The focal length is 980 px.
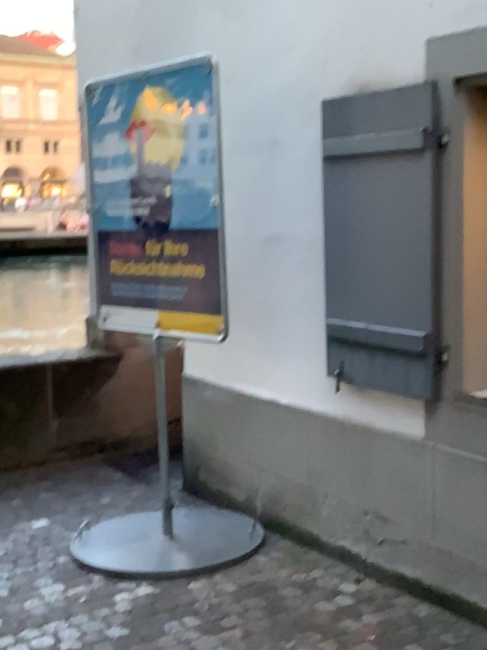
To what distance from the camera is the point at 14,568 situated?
178 inches

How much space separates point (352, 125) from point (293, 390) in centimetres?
134

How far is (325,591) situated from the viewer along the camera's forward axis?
4084 millimetres

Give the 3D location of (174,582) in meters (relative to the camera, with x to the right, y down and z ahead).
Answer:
(-0.30, 1.13, 4.27)

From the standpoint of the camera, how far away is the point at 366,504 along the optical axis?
14.0 feet

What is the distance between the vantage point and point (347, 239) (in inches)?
162

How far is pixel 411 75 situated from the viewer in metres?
3.77

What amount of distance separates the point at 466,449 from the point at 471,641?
27.3 inches

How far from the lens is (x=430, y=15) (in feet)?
12.0

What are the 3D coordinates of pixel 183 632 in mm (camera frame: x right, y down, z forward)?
(-227, 1166, 3706)

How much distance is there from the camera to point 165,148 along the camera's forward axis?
14.8 ft

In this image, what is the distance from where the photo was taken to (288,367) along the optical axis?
4.74 m

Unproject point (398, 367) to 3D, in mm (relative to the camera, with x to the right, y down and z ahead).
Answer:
(626, 173, 3963)

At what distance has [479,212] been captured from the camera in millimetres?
3732
